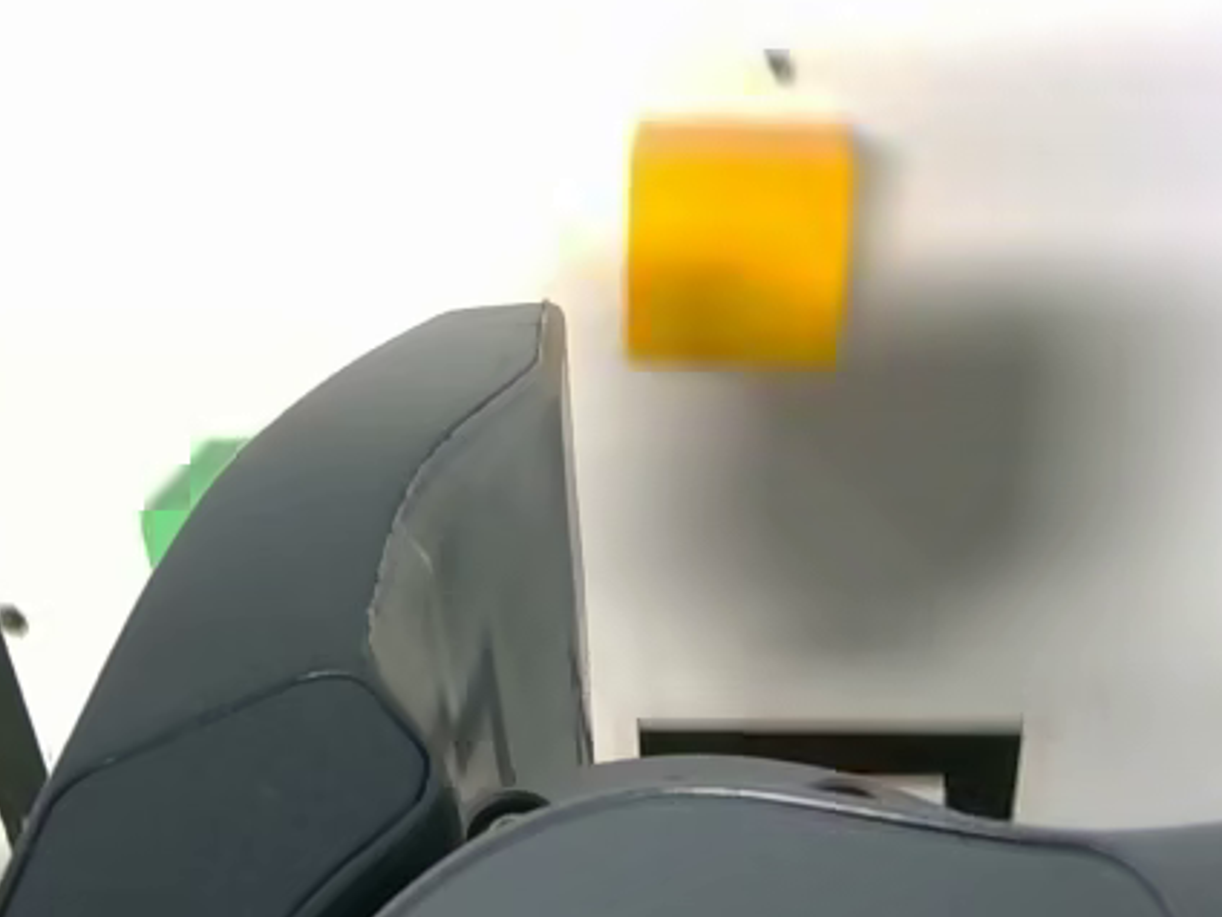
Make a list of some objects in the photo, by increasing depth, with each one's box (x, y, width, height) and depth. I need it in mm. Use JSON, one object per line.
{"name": "orange cube", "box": [625, 115, 231, 254], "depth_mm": 201}
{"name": "green block", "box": [141, 438, 110, 130], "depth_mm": 240}

